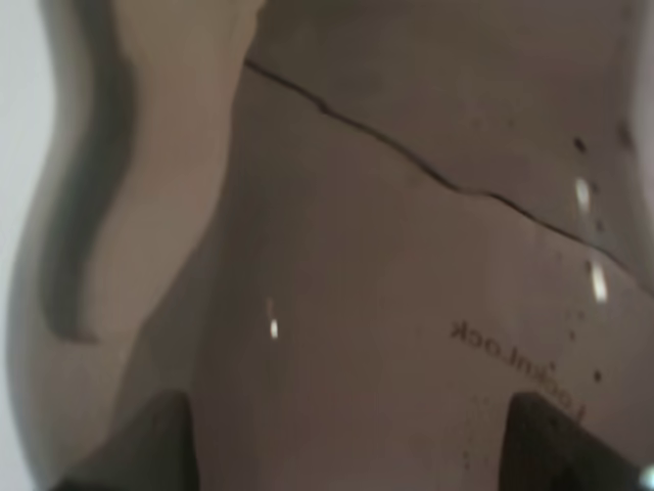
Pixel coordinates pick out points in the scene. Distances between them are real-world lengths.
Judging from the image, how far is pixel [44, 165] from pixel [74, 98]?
2.8 centimetres
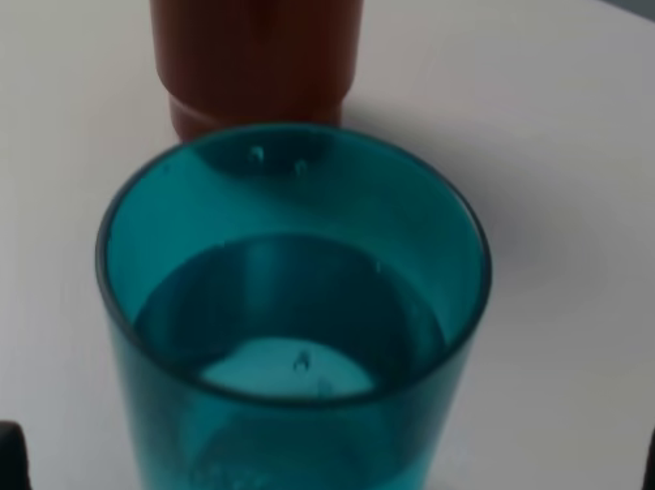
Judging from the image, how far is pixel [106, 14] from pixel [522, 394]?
25.3 centimetres
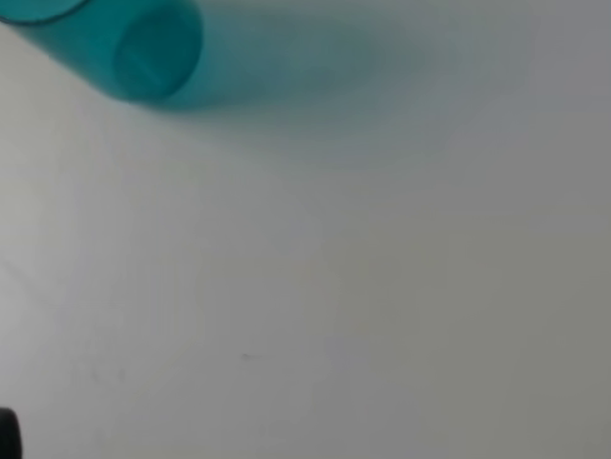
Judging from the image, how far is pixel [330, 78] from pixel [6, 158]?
16.8 centimetres
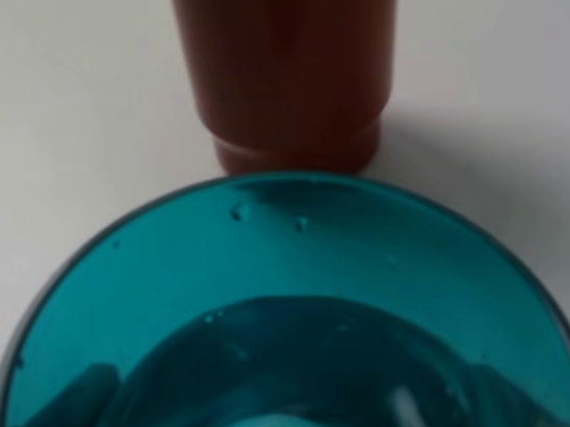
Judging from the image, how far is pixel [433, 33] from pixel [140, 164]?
15.2 centimetres
